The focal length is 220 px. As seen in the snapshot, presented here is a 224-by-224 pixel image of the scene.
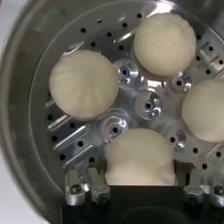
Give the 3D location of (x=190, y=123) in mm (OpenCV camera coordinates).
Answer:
(92, 14, 247)

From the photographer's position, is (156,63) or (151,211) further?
(156,63)

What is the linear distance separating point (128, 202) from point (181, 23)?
0.196 m

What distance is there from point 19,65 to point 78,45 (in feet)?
0.275

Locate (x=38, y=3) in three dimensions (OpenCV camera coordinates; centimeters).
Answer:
(-6.6, -9.8, 20.1)

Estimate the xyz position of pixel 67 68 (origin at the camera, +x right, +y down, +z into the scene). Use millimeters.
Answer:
(-44, -44, 223)

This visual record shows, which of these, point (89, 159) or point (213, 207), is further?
point (89, 159)

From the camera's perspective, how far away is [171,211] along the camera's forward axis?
0.132 metres

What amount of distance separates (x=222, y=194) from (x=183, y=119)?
0.419 ft

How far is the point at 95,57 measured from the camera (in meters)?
0.231

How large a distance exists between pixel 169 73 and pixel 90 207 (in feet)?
0.574

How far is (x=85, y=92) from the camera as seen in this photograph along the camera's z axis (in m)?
0.223

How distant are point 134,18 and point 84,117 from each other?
0.472 feet

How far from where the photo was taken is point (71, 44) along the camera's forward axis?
272mm

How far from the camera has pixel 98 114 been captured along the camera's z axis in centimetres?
24.2

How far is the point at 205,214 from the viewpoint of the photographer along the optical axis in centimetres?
13.0

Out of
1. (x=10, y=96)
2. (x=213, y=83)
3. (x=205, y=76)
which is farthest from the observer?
(x=205, y=76)

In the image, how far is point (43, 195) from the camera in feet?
0.657

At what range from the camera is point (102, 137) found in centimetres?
25.5

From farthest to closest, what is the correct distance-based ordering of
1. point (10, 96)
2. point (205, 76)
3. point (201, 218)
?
point (205, 76), point (10, 96), point (201, 218)

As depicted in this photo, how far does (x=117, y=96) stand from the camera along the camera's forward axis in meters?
0.262

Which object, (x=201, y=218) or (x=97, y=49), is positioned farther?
(x=97, y=49)

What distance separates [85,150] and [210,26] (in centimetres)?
21.9
